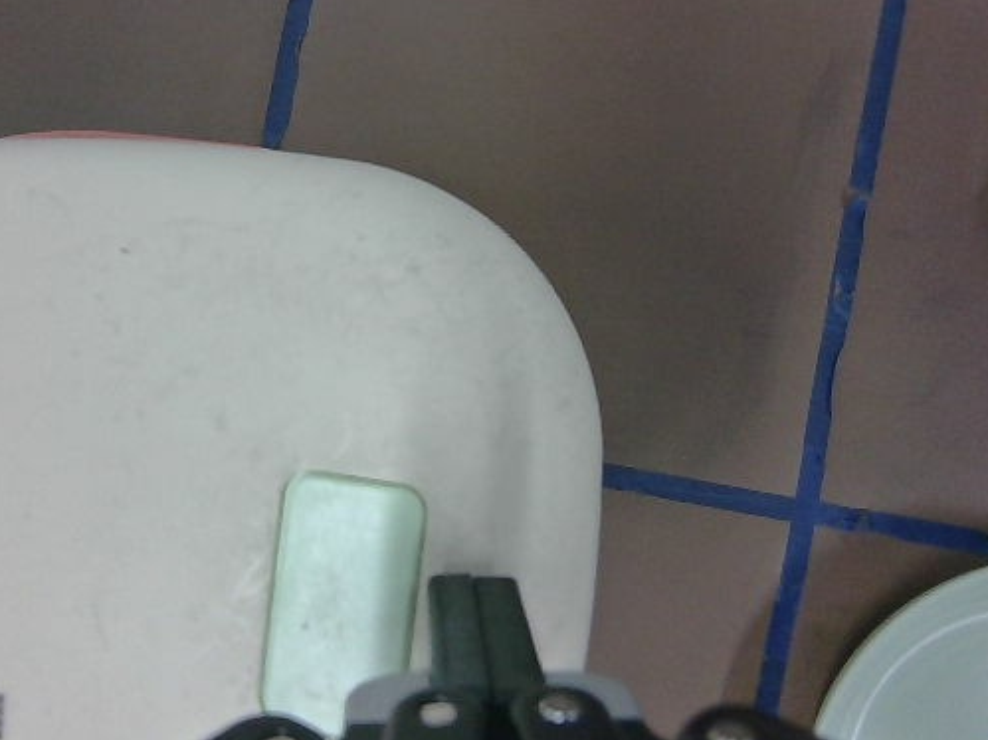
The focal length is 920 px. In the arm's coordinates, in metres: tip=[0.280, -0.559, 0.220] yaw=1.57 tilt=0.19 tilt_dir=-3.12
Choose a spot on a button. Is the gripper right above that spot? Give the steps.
Button: pixel (343, 588)
Where the gripper would land: (439, 479)
Offset right in the image: about -0.025 m
Offset up in the image: about 0.001 m
Image right, in the arm's axes = (cos(yaw), sin(yaw)) = (cos(1.57), sin(1.57)) = (0.001, 1.000)
Image up, in the arm's axes = (-sin(yaw), cos(yaw)) = (-1.000, 0.001)
Move = offset right * image right + offset up * image up = -0.025 * (0.001, 1.000) + 0.001 * (-1.000, 0.001) = (-0.001, -0.025) m
New position = tip + move = (0.280, -0.559) + (-0.001, -0.025) = (0.279, -0.584) m
Distance to move = sqrt((-0.001)^2 + (-0.025)^2) = 0.025 m
Lined up (within 0.02 m)? 0.025 >= 0.02, so no
